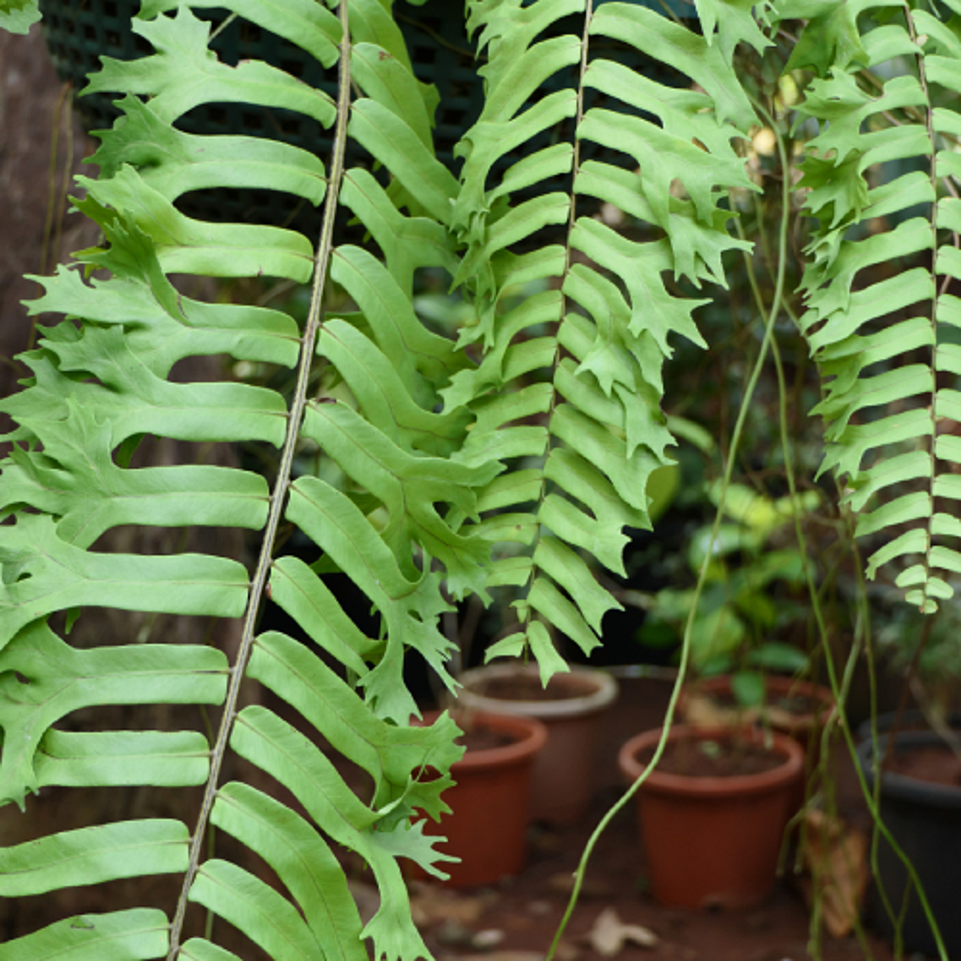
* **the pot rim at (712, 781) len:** 19 centimeters
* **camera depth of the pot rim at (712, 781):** 161 centimeters
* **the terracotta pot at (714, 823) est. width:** 19 centimeters
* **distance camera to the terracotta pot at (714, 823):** 162 centimeters
